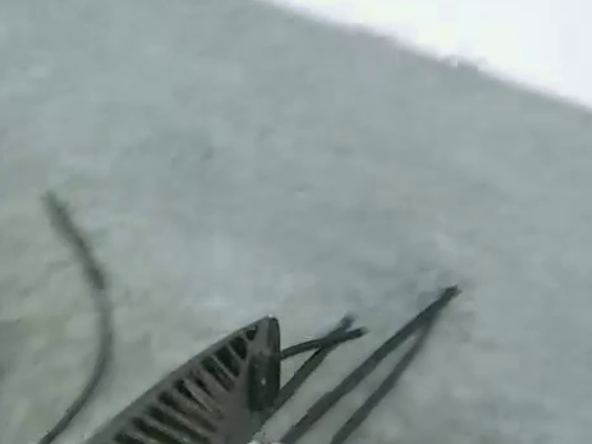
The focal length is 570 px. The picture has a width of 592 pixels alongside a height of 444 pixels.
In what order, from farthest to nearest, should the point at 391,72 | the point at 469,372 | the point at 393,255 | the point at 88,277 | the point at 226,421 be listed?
the point at 391,72 > the point at 393,255 > the point at 469,372 > the point at 88,277 > the point at 226,421

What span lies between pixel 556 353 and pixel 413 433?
10.4cm

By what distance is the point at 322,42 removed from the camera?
1.410 feet

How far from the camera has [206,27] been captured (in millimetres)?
399

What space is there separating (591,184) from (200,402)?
394 millimetres

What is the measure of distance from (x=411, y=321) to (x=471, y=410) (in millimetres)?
50

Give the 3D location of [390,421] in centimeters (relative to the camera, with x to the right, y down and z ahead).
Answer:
(4.2, 8.8, 25.2)

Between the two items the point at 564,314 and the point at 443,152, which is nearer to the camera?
the point at 564,314

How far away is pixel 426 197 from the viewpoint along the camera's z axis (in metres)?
0.351

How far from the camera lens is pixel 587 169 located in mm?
424

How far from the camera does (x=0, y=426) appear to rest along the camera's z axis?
0.211 m

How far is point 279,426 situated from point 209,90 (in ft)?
0.686

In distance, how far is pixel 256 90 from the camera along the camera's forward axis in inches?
14.59

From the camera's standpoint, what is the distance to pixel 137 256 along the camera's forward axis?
26.9 cm

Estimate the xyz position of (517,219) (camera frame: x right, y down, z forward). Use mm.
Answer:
(142, -2, 363)

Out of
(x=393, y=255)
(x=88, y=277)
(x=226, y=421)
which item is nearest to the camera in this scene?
(x=226, y=421)

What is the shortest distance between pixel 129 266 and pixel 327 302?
0.094 metres

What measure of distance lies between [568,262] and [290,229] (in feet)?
0.588

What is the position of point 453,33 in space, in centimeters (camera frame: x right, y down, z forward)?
(12.7, -15.2, 46.1)

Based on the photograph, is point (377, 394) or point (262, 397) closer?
point (262, 397)

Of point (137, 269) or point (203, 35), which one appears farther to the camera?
point (203, 35)

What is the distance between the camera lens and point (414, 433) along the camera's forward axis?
0.252 meters

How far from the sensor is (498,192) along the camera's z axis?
1.228 ft
